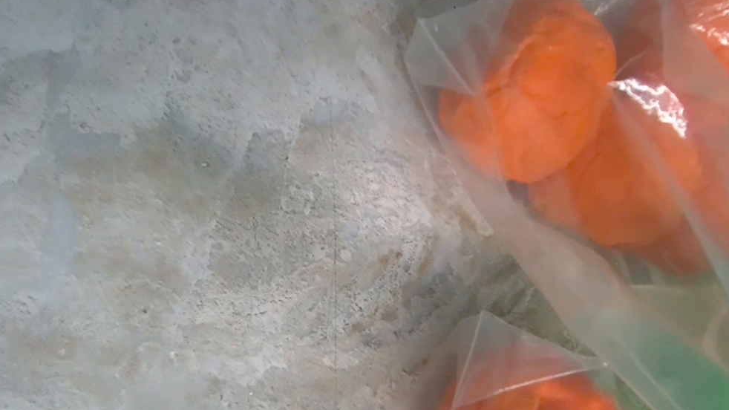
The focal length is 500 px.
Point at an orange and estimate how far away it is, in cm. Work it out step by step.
Location: (522, 126)
Opposite edges: (492, 55), (591, 136)
Apparent size = √((591 − 492)² + (136 − 55)²) = 128 px
True size ≈ 4.9 cm
Distance from the camera = focal length × true size / apparent size = 500 × 4.9 / 128 = 19.1 cm
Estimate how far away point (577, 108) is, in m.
0.183
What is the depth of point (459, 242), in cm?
24.0
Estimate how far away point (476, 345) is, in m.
0.204
